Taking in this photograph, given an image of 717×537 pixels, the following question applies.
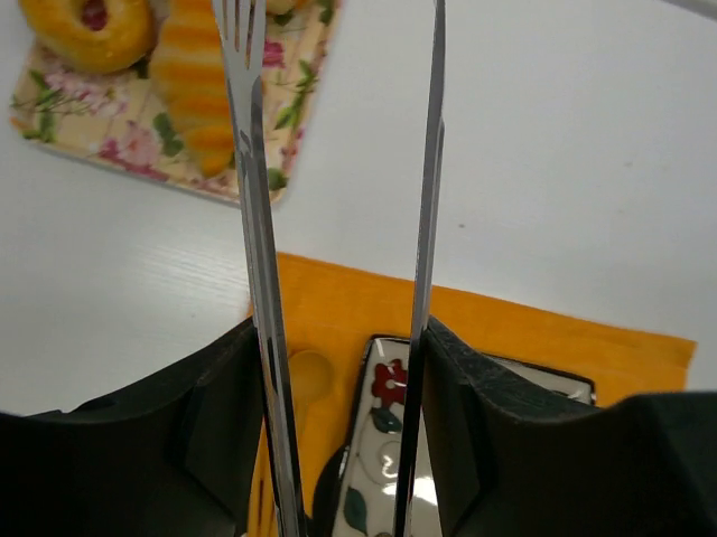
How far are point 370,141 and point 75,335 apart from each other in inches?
11.23

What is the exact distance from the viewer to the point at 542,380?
1.239 ft

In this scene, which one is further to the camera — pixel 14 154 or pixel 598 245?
pixel 598 245

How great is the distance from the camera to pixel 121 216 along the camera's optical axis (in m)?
0.346

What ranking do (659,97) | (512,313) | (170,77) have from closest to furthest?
1. (170,77)
2. (512,313)
3. (659,97)

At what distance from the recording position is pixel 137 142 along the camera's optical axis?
34.9 cm

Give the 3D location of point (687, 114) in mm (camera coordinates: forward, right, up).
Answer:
(454, 341, 168)

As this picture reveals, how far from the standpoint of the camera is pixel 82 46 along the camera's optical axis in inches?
12.38

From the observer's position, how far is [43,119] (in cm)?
33.8

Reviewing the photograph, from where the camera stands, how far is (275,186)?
1.198 ft

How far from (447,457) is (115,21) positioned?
377 mm

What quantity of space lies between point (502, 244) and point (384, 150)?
137mm

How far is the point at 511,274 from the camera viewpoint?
1.313ft

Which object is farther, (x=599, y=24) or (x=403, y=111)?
(x=599, y=24)

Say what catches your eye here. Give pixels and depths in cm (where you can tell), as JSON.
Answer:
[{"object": "bread", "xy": [196, 84], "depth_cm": 30.9}, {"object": "ring bun", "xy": [87, 31]}, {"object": "floral tray", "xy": [122, 152], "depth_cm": 34.7}]

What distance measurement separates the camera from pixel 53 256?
33.4cm

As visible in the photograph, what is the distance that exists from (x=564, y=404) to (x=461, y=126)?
374mm

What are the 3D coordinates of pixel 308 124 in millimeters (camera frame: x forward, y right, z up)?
(380, -46, 130)
